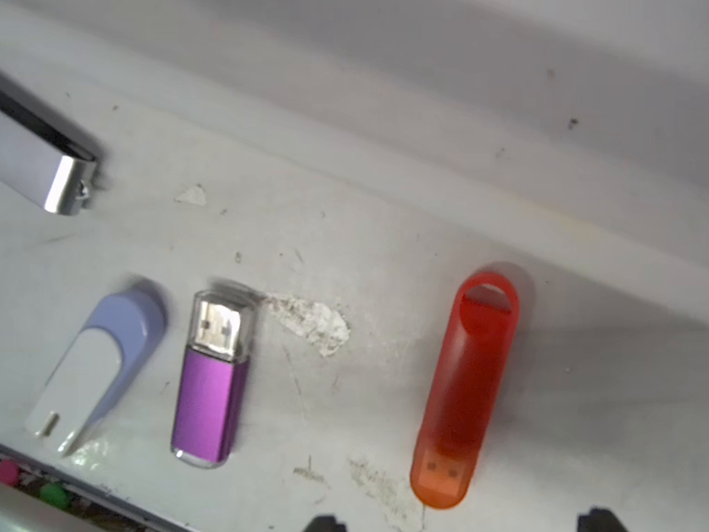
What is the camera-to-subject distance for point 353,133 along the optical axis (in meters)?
0.125

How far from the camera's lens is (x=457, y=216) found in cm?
12.0

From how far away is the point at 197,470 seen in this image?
165 millimetres

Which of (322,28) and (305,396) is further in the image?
(305,396)

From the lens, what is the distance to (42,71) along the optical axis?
15.6 centimetres

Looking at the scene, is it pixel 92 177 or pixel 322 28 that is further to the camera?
pixel 92 177

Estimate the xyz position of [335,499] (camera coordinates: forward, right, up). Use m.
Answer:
(0.149, -0.005, -0.068)

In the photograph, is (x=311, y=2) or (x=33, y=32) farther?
(x=33, y=32)

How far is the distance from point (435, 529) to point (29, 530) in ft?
0.500

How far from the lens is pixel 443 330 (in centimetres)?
12.7

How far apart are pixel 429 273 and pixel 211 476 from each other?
0.097m

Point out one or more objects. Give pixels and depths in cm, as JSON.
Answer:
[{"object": "lavender flash drive", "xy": [96, 371], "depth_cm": 15.9}, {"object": "purple flash drive", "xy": [213, 384], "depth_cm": 14.8}, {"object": "red flash drive", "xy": [468, 391], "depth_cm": 12.0}]

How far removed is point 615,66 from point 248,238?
10.6 cm

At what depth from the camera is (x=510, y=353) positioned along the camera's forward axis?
0.122m

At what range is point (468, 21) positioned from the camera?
109 millimetres

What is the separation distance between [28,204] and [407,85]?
4.83 inches

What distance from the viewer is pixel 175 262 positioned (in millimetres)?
153

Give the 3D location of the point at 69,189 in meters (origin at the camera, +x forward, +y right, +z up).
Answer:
(0.152, -0.077, 0.020)
